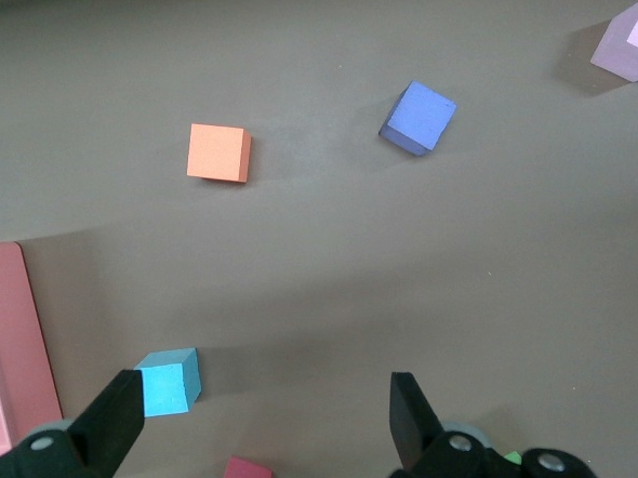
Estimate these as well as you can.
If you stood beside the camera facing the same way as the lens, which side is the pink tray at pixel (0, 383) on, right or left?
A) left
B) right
A
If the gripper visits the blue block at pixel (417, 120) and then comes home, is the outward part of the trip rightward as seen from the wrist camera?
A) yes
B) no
A
